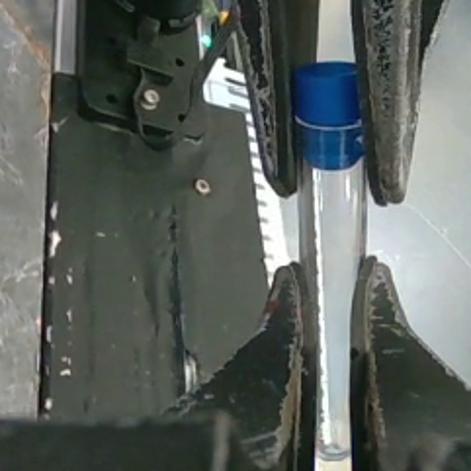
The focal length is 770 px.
the blue cap, width Answer: about 11mm
how far away is the blue cap from the camera in this shot Answer: about 128mm
So how long's the blue cap? Answer: about 18mm
